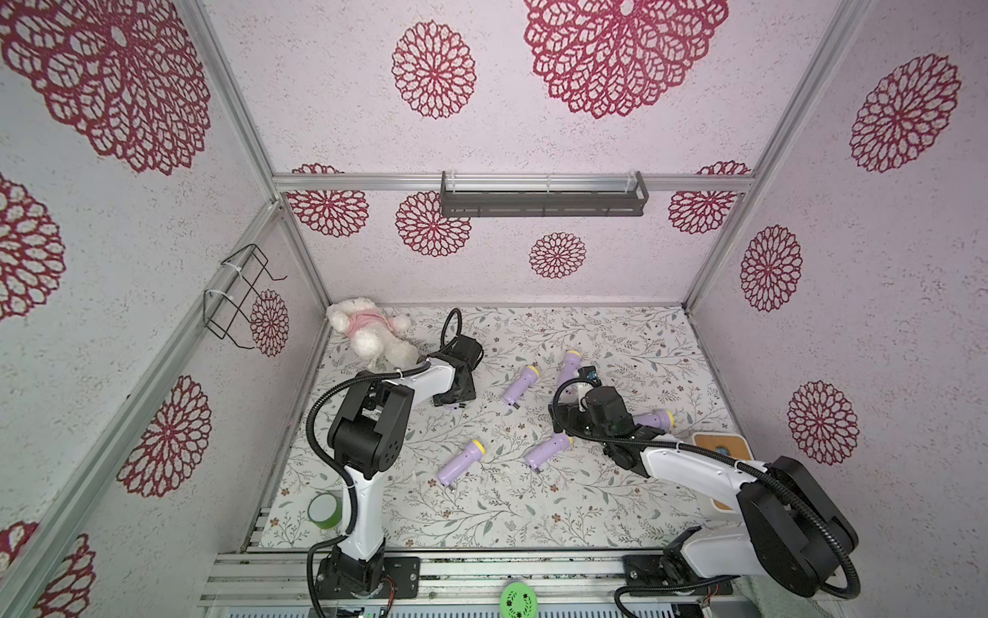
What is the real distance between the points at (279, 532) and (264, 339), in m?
0.445
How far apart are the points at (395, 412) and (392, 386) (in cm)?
4.9
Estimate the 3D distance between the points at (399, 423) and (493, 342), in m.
0.630
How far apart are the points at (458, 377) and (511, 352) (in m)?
0.382
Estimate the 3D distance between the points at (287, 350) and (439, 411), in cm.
45.3
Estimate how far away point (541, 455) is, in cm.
89.8
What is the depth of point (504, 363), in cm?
109.3
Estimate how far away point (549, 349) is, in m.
1.129
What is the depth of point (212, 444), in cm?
76.8
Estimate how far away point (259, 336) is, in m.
0.927
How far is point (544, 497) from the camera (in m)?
0.858
